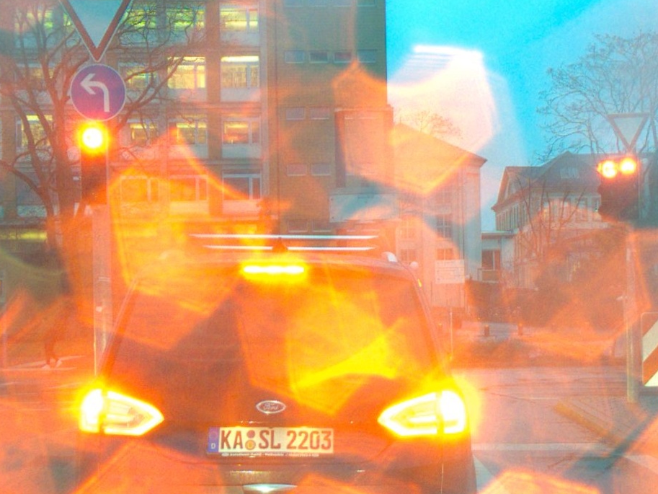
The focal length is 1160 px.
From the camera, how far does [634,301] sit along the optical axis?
12.4 metres

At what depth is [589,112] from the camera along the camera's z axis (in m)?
15.5

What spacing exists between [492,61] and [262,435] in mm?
11751

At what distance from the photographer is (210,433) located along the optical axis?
4664 mm

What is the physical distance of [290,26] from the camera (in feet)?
42.7

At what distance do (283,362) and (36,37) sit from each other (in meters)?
8.74

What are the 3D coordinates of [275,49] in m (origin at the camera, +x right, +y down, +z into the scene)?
(-0.58, -2.07, 12.93)

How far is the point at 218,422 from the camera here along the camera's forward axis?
4.67m

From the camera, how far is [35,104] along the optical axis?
12.6 meters

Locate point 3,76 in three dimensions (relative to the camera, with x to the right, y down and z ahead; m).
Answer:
(-3.42, -1.70, 12.46)

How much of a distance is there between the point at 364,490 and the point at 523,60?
11.8 metres

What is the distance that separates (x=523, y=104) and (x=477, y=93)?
64cm

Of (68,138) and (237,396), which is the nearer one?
(237,396)

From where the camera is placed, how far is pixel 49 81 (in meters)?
12.6

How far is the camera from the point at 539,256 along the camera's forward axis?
41.5ft

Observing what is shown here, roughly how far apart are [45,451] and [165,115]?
3849 millimetres

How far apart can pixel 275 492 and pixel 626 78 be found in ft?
29.2

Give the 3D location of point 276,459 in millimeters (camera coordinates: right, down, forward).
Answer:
(-212, 812, 4640)

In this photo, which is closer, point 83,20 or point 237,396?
point 237,396

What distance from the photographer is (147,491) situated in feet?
15.2
